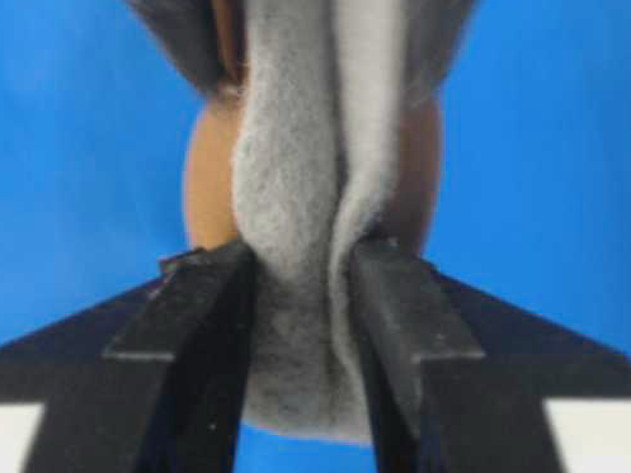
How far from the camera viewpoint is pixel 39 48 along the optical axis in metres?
0.35

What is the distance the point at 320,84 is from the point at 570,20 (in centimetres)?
20.2

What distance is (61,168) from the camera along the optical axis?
13.13 inches

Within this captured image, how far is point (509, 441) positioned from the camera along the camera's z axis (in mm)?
71

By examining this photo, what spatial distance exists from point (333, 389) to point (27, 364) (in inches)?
3.50

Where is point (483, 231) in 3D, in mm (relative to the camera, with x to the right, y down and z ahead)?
(61, -2, 299)

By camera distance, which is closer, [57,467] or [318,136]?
[57,467]

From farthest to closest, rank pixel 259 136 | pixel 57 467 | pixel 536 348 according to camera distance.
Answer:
pixel 259 136 > pixel 536 348 > pixel 57 467

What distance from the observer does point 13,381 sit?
0.08 meters

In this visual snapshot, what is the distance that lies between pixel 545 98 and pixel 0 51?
0.23m

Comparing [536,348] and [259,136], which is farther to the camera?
[259,136]

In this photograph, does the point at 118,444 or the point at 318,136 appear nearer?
the point at 118,444

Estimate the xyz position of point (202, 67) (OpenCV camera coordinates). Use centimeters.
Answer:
(-2.1, -3.1, 15.1)

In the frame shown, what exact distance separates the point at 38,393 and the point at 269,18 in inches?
3.67

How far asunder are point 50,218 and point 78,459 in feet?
0.90

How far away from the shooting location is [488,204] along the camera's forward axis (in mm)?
302

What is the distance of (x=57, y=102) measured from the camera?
344 mm

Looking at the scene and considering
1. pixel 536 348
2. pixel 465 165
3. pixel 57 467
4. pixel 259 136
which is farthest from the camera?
pixel 465 165

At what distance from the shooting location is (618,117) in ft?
1.00

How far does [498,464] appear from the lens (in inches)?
2.71

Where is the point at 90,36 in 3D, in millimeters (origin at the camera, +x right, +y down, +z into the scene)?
(-96, -86, 351)

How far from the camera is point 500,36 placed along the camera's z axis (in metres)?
0.32

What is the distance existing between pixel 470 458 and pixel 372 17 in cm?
10.4
